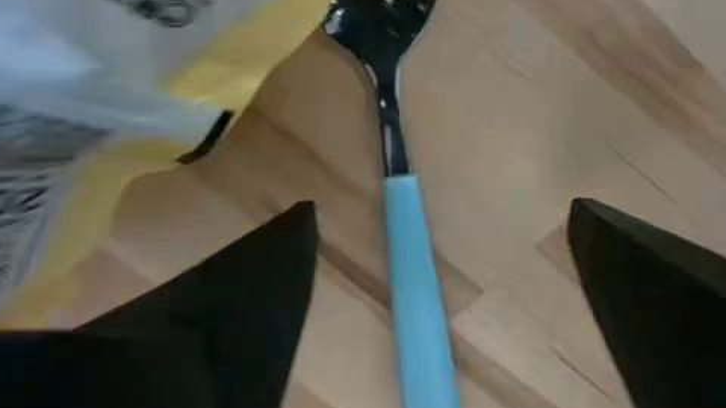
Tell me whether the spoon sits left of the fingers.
yep

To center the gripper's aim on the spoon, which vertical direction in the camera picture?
up

